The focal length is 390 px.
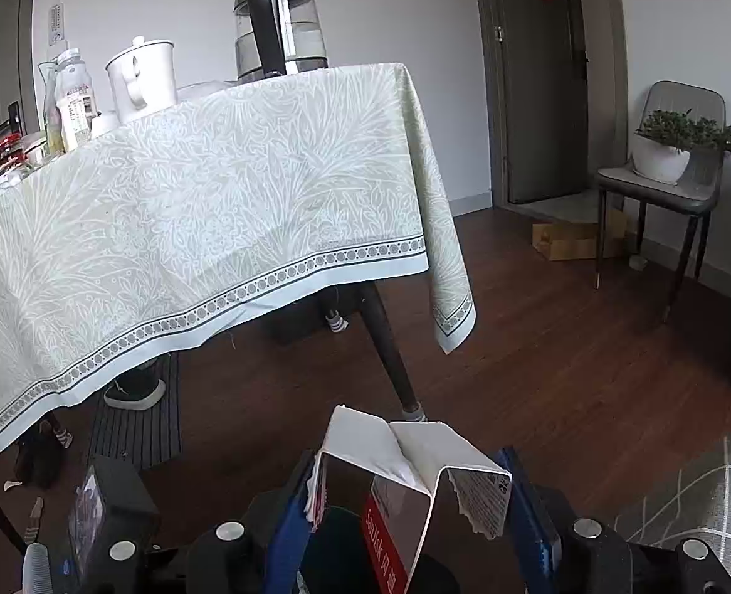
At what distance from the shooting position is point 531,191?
89.48 inches

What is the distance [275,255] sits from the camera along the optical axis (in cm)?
46.4

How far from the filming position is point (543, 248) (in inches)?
60.63

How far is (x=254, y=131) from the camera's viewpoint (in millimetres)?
397

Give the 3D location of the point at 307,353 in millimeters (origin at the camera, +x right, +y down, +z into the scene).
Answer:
(-180, 170, 1171)

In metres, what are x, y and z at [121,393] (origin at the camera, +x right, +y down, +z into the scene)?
(-0.822, 0.282, 1.069)

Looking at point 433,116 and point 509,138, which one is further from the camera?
point 509,138

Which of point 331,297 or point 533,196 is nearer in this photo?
point 331,297

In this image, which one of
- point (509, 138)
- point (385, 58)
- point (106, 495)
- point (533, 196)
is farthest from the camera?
point (533, 196)

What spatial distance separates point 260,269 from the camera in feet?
1.51

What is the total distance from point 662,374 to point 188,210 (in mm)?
1117

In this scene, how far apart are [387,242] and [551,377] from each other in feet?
2.15

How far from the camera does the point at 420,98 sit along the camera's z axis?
1.80 m

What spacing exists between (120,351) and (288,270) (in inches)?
9.65

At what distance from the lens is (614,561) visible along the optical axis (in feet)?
0.18

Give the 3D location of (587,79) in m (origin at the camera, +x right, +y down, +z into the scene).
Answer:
(1.471, -1.608, 2.067)

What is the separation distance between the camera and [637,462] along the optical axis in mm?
604

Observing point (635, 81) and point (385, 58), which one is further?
point (385, 58)

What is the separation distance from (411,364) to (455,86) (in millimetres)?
1608

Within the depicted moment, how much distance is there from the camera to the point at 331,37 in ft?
4.85

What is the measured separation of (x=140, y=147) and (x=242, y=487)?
0.71m

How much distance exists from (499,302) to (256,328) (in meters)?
0.87

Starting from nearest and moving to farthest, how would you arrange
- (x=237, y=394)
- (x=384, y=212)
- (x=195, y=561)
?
(x=195, y=561) → (x=384, y=212) → (x=237, y=394)
